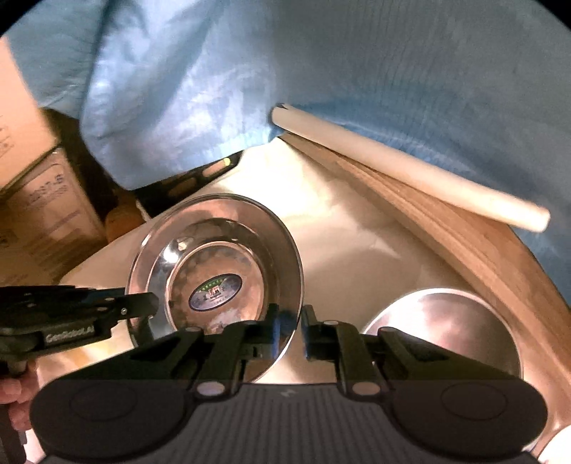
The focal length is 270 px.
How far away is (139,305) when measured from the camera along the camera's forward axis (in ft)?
0.513

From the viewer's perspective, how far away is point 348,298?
20.3 cm

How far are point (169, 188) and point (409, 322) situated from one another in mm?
264

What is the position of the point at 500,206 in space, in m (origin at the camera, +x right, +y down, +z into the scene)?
(0.143, -0.028, 0.139)

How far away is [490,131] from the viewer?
137mm

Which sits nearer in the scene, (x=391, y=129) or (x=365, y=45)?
(x=365, y=45)

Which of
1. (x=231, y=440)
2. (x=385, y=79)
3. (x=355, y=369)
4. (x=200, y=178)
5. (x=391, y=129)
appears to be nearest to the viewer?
(x=231, y=440)

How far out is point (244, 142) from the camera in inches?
9.34

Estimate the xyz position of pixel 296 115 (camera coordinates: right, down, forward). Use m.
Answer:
(0.004, -0.110, 0.203)

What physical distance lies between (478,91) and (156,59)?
20.9cm

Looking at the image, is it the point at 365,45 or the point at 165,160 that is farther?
the point at 165,160

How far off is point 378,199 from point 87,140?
23.9 cm

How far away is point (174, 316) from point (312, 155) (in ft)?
0.564

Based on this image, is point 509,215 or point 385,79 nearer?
point 509,215

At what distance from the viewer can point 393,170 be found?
17.3 cm

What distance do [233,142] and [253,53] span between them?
88mm

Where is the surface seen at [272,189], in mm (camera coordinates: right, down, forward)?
(-20, -58, 267)

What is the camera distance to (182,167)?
0.230 m

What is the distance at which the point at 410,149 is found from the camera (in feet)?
0.627

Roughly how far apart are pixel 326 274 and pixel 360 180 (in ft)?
0.264

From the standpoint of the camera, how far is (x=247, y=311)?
0.184 m

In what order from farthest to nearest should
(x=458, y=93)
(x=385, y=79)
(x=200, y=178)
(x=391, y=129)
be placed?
(x=200, y=178)
(x=391, y=129)
(x=385, y=79)
(x=458, y=93)

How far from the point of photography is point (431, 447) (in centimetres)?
3.3
